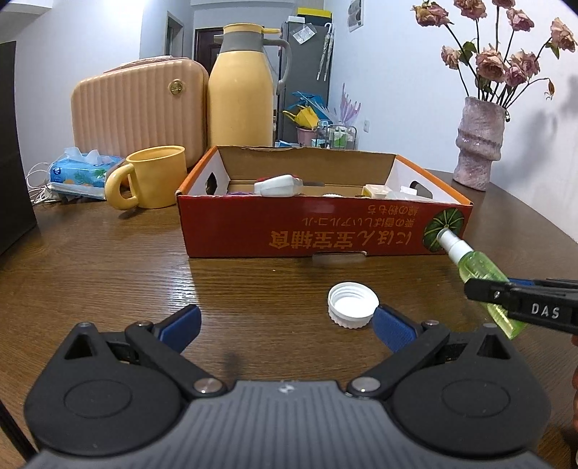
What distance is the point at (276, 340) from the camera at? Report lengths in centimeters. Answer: about 18.8 cm
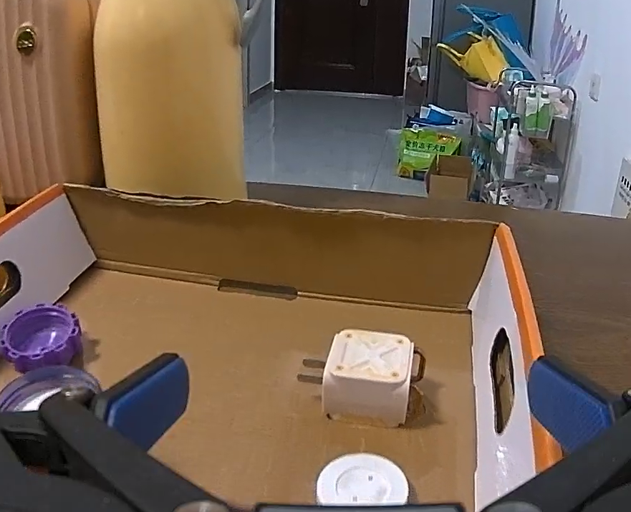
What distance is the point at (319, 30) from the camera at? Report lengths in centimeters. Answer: about 429.6 cm
